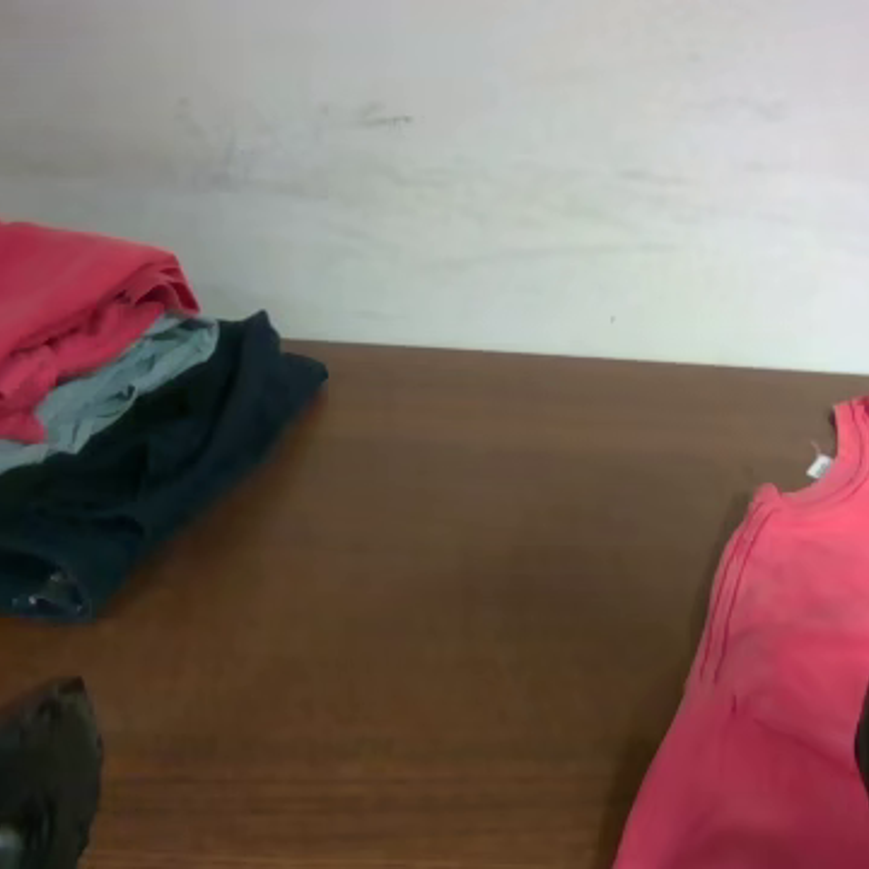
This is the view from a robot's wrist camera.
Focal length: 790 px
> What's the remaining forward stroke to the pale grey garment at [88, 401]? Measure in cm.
29.5 centimetres
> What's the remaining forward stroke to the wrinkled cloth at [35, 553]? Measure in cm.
20.8 centimetres
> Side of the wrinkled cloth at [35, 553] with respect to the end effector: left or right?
left
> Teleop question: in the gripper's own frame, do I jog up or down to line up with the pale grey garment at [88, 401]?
down
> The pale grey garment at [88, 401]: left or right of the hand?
left
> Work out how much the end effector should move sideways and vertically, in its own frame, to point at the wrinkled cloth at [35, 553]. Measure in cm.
left by 19.4 centimetres / down by 12.1 centimetres
